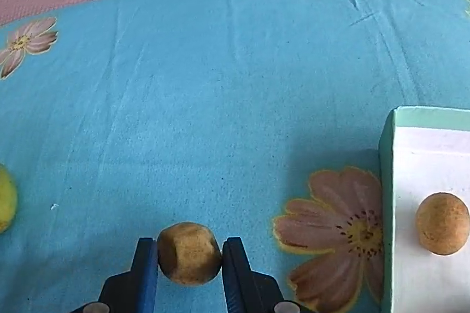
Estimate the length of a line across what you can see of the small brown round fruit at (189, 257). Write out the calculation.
Actual size ≈ 2.3 cm
Edge pixels: (186, 222), (192, 286)
Size in pixels = √((192 - 186)² + (286 - 222)²) = 64 px
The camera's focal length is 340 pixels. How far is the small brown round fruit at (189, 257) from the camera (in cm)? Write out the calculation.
Depth = focal length · actual size / size in pixels = 340 · 2.3 / 64 = 12.2 cm
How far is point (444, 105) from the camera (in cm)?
14.9
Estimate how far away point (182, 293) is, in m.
0.14
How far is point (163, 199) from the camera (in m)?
0.17
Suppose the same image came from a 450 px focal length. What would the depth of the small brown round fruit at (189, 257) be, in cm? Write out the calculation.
Depth = focal length · actual size / size in pixels = 450 · 2.3 / 64 = 16.2 cm
